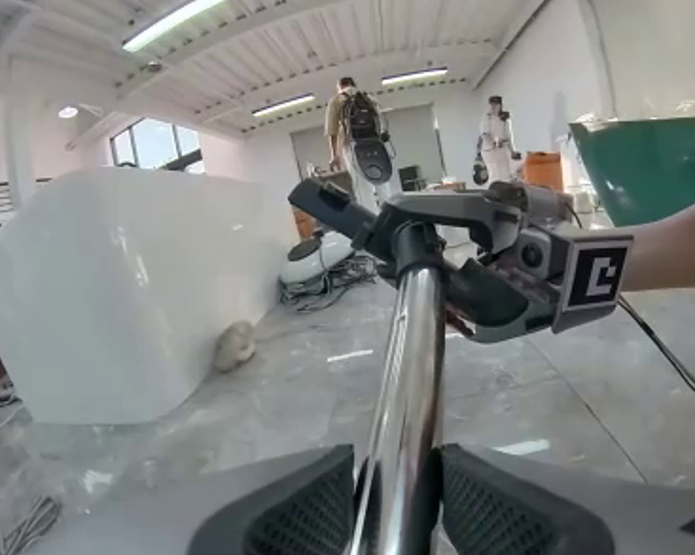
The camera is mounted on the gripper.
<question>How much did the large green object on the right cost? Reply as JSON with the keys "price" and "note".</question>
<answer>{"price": null, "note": "The photo doesn't show what it cost, so I can't tell."}</answer>
<question>I want to know how far the point at 406,444 is from the camera. Use m. No need to be exact. Reply in plain English.</question>
<answer>Close to 0.1 metres.</answer>
<question>Is it the case that the point at 455,61 is closer to the camera than the point at 576,143? Answer yes or no.</question>
<answer>No.</answer>
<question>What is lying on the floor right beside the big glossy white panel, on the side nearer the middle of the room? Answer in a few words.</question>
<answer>A beige, lumpy object</answer>
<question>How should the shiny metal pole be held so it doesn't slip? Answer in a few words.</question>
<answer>Grip it firmly and squarely</answer>
<question>Tell me the distance from the camera to the point at 517,309. Use m. No need to be exact. Reply in plain English.</question>
<answer>Looks like 0.2 metres.</answer>
<question>Depth estimate for the point at 618,101, please. Use m. No need to be exact. Reply in plain English.</question>
<answer>About 2.0 metres.</answer>
